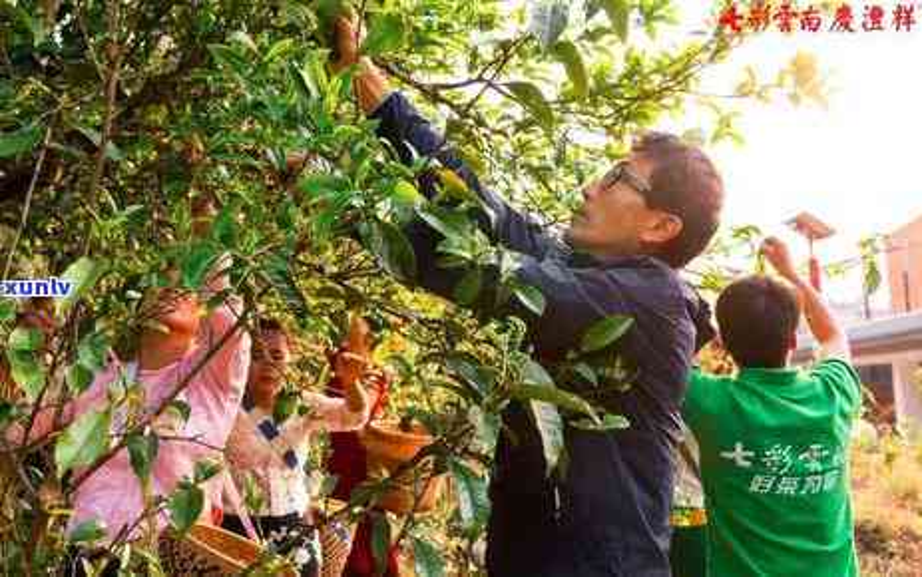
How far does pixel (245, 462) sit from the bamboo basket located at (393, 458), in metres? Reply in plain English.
Measured in 3D, the distance from the bamboo basket located at (393, 458) to pixel (245, 462) is 0.326 m.

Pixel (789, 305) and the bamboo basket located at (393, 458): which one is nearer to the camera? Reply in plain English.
Depth-wise, of pixel (789, 305) and the bamboo basket located at (393, 458), the nearer is pixel (789, 305).

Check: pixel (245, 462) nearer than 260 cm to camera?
No

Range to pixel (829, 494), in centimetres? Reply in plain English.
Measured from the camera, pixel (829, 494) is 293.3 cm away.

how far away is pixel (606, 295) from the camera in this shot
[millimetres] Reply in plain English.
Pixel (606, 295) lies at roughly 2170 mm from the camera.

